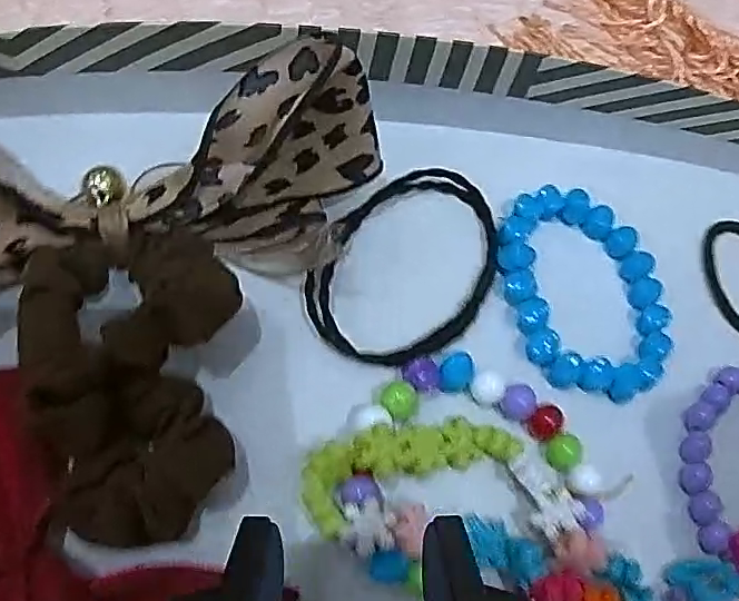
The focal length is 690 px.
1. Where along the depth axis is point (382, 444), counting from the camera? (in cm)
About 16.1 cm.
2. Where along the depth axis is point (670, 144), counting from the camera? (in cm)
About 22.4 cm.
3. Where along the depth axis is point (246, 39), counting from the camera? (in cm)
About 18.1 cm.
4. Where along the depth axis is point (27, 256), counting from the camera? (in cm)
About 15.0 cm.
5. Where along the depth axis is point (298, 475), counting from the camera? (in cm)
About 16.2 cm.
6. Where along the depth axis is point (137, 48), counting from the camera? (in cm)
About 17.8 cm.
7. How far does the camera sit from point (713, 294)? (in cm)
About 20.9 cm.
